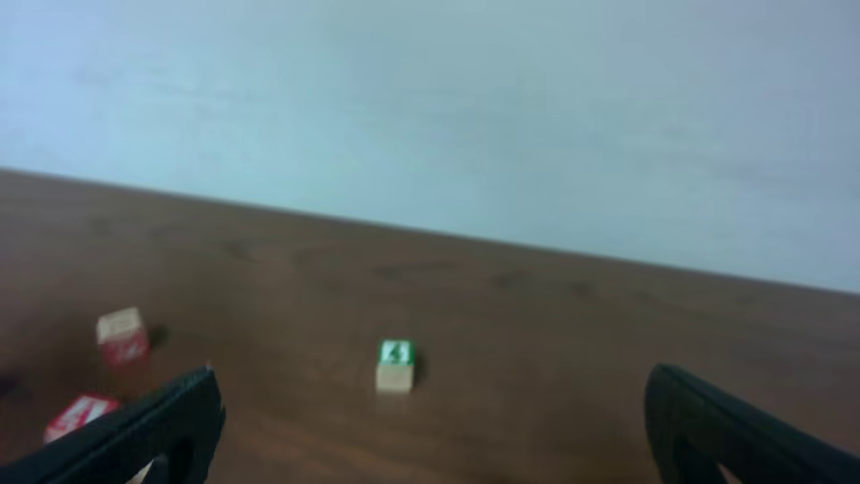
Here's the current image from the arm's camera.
Width of the block @ x=395, y=369 please. Answer: approximately 2.9 cm
